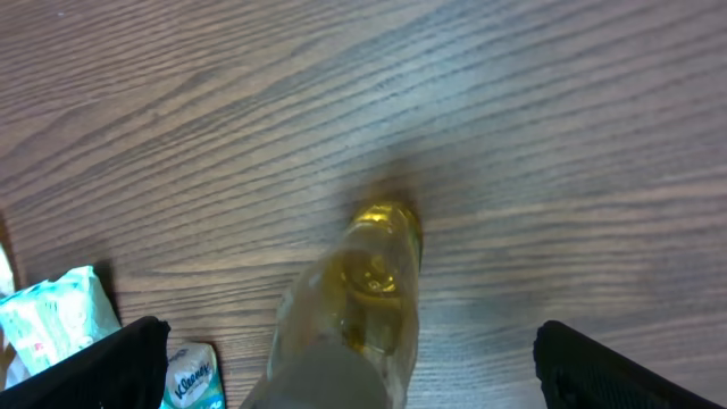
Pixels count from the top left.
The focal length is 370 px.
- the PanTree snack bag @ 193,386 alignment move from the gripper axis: left 105 mm and down 130 mm
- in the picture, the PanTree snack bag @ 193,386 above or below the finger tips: below
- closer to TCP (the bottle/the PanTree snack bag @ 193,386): the bottle
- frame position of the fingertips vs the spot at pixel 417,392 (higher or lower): higher
